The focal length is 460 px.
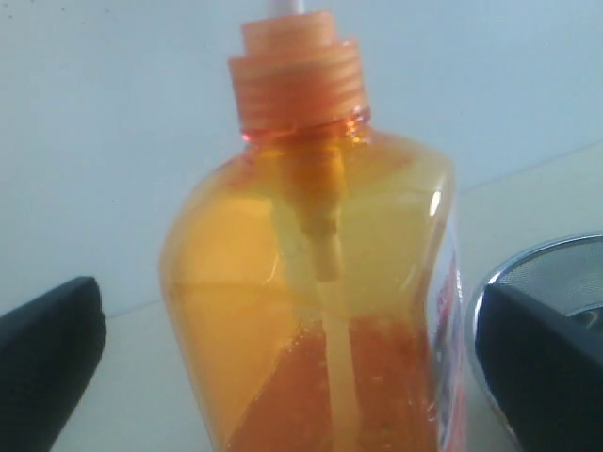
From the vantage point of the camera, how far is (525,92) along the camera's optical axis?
529mm

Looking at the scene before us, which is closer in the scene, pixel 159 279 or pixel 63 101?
pixel 63 101

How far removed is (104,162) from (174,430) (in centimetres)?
22.4

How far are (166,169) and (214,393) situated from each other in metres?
0.199

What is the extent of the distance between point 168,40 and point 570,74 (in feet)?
1.460

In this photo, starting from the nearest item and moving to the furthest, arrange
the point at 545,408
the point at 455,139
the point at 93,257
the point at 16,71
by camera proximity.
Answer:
the point at 545,408 < the point at 16,71 < the point at 93,257 < the point at 455,139

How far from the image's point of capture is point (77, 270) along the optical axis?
16.82 inches

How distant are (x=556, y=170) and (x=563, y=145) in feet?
0.124

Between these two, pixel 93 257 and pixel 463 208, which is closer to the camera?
pixel 93 257

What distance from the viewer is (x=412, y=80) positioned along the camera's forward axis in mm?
478

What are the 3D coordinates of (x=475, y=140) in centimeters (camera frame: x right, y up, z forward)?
(20.2, 7.4, 53.7)

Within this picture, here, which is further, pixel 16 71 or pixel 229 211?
pixel 229 211

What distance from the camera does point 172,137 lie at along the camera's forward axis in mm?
416

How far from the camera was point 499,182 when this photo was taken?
0.571 meters

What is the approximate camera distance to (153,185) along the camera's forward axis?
0.426 m

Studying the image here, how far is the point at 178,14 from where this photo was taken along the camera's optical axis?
14.97 inches

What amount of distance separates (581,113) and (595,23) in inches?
4.14

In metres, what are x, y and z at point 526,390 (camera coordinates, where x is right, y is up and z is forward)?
(0.043, -0.035, 0.090)

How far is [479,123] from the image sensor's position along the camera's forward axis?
0.528m

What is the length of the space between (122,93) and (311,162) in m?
0.182

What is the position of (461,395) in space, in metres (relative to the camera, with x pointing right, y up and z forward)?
(0.103, -0.122, 0.299)

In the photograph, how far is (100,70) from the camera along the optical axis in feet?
1.229

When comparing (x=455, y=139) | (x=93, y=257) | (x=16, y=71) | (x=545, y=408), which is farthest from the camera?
(x=455, y=139)
